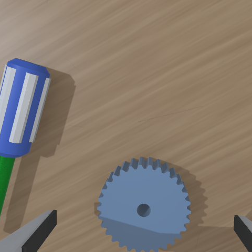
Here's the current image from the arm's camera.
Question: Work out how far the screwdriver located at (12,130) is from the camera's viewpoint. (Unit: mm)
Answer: Depth: 131 mm.

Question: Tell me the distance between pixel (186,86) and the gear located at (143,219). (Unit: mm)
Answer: Close to 78 mm.

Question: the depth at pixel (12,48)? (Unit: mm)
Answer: Depth: 148 mm.

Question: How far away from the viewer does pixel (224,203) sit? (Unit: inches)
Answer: It's about 6 in away.

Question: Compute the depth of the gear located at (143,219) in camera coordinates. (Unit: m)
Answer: That's 0.13 m.

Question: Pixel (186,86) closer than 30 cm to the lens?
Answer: Yes

